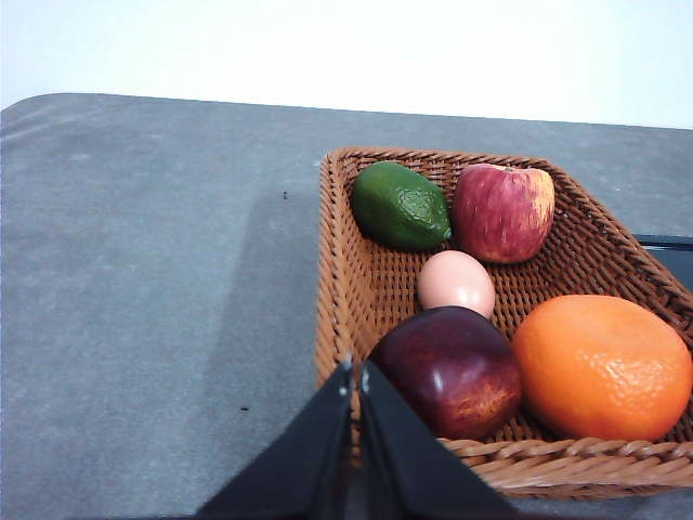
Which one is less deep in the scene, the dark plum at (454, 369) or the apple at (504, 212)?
dark plum
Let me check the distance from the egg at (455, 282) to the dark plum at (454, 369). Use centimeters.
9.3
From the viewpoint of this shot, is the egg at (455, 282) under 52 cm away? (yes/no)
yes
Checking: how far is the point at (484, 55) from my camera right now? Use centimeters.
67.2
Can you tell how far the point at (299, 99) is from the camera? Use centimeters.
69.5
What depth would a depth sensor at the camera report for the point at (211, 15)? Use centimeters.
62.8
